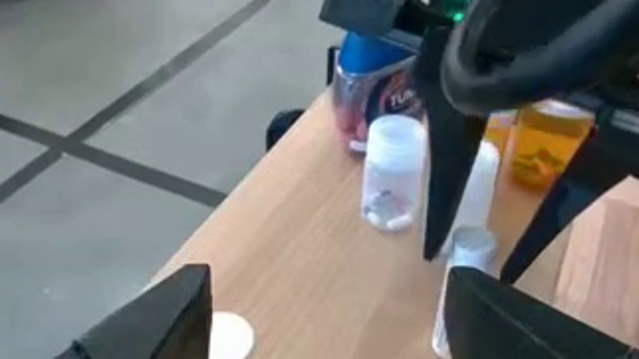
The spot at [46, 72] has a depth from the camera of 102.4 in.
The spot at [159, 298] has a depth from the camera of 3.5 in.
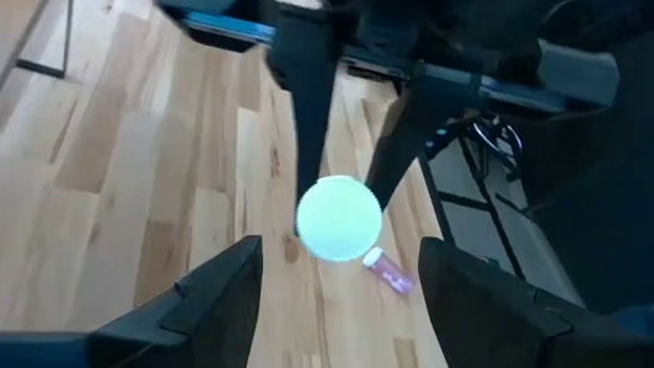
The spot at [69, 313] has a depth from the camera of 11.7 in.
The spot at [599, 366] has a depth from the camera of 2.0 in.
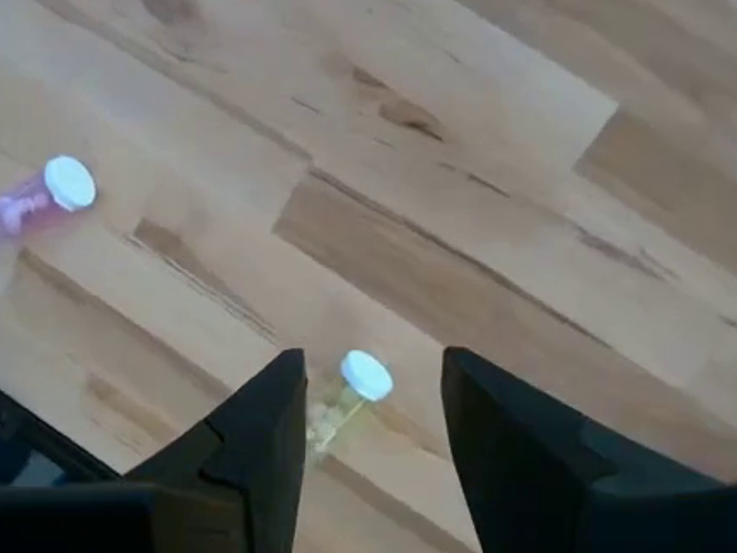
The spot at [553, 5] has a depth from the camera of 9.3 in.
The spot at [135, 115] has a depth from the camera of 10.7 in.
